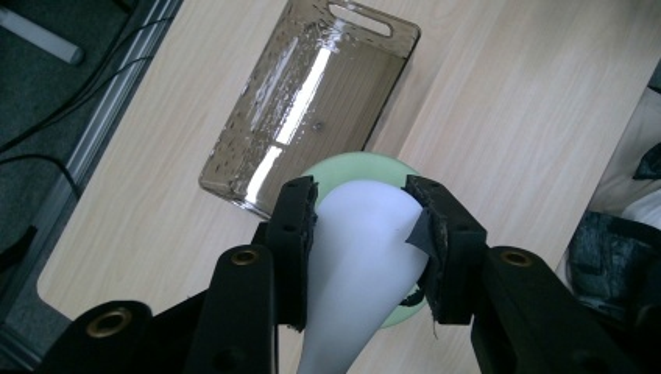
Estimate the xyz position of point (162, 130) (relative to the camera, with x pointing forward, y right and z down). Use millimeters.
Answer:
(475, -237, -81)

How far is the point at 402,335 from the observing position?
1.343 feet

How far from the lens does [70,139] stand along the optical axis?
1.166 meters

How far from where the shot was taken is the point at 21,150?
1186 millimetres

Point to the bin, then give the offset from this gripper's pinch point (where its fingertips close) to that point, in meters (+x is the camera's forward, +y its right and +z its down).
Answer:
(312, 100), offset (0.334, -0.033, -0.122)

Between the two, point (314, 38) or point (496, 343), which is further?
point (314, 38)

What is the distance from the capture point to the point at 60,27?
47.41 inches

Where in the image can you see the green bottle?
(342, 167)

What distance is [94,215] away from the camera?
479 mm

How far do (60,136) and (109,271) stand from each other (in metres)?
0.994

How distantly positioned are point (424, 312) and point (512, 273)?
37.6 centimetres

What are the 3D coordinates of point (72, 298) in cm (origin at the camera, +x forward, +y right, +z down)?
(47.3, -36.4, 15.7)

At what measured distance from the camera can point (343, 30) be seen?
1.446ft

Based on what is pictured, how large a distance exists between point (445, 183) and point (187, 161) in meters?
0.343

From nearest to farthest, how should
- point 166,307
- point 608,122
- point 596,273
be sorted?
point 596,273 < point 608,122 < point 166,307

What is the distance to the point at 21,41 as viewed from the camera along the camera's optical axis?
1217mm

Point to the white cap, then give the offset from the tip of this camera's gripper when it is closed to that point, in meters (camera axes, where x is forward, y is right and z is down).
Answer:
(362, 250), offset (-0.024, -0.001, 0.009)

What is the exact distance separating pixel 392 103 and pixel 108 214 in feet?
1.374

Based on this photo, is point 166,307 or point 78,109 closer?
point 166,307

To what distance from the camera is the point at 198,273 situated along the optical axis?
0.452 meters
